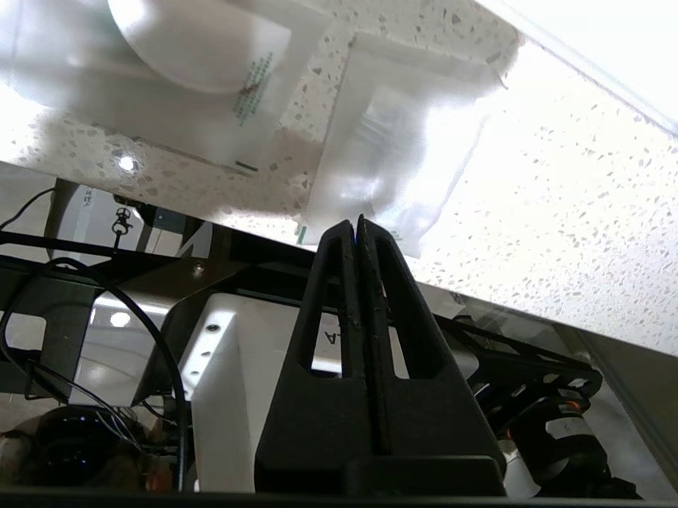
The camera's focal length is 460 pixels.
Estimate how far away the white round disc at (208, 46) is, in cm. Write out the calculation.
Real span ≈ 5.4 cm
Endpoints: (131, 46), (287, 46)
Apparent span = 287 − 131 = 156 px
Distance from the camera = focal length × real span ÷ apparent span = 460 × 5.4 ÷ 156 = 15.9 cm
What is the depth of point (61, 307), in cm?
32.7
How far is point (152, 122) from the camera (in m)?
0.176
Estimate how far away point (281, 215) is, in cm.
21.9
